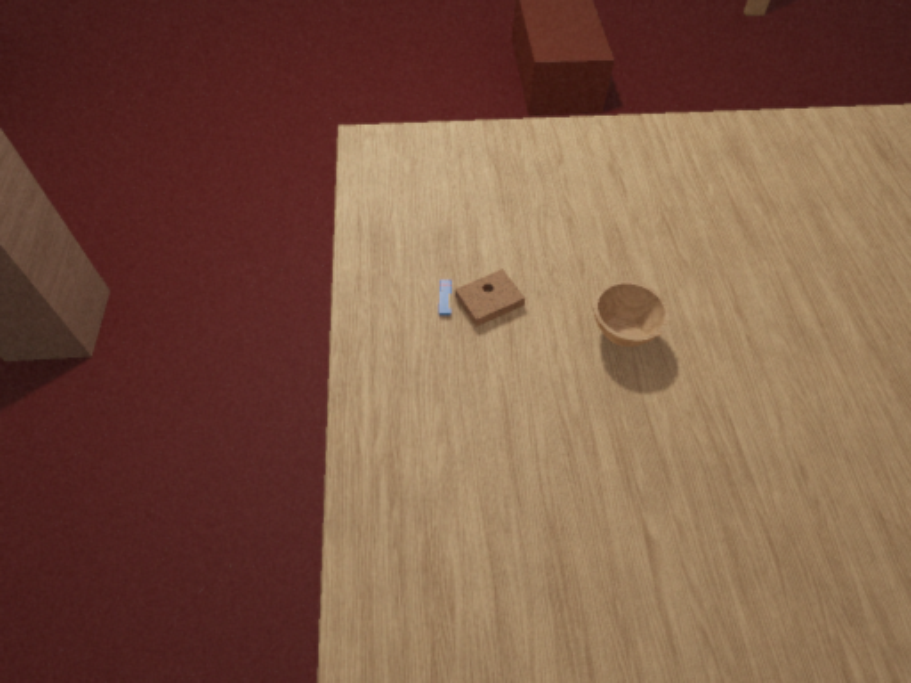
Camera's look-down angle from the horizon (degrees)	56
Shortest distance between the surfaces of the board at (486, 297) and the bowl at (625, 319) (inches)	3.5
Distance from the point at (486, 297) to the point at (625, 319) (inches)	7.0
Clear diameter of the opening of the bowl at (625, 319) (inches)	3.2
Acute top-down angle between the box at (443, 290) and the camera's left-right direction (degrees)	90
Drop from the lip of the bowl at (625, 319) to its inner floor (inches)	1.6
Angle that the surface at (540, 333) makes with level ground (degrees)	0
